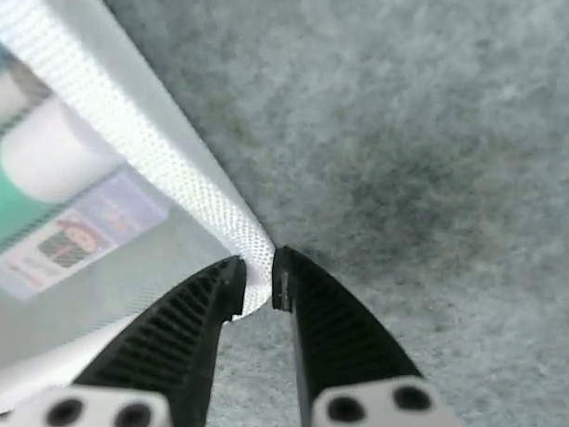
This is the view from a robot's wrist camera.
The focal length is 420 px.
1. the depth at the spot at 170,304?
Maybe 10.5 centimeters.
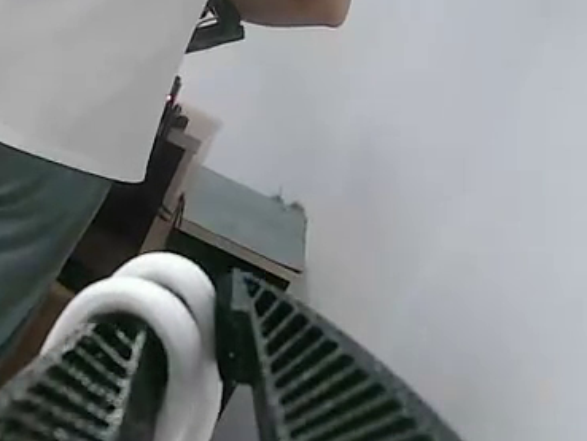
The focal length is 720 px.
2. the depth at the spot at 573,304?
Maybe 114.7 centimeters.
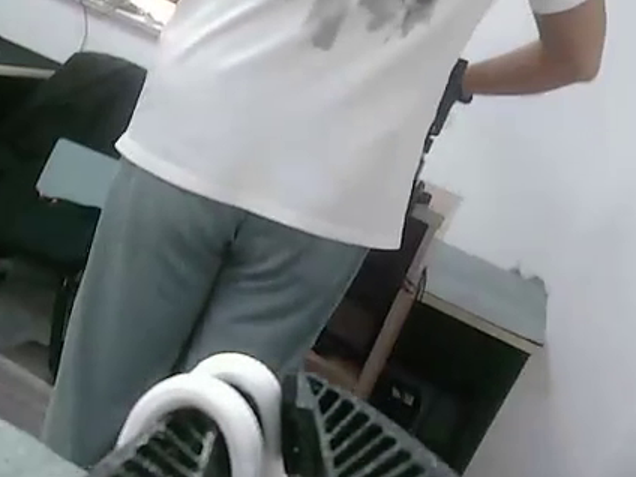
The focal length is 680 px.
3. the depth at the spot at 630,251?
Maybe 145.6 centimeters.
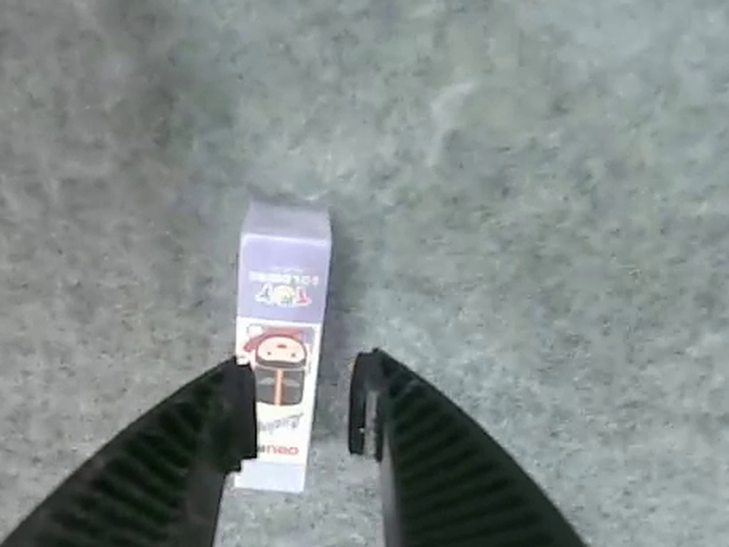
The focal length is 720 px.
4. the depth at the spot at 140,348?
Maybe 14.9 centimeters.
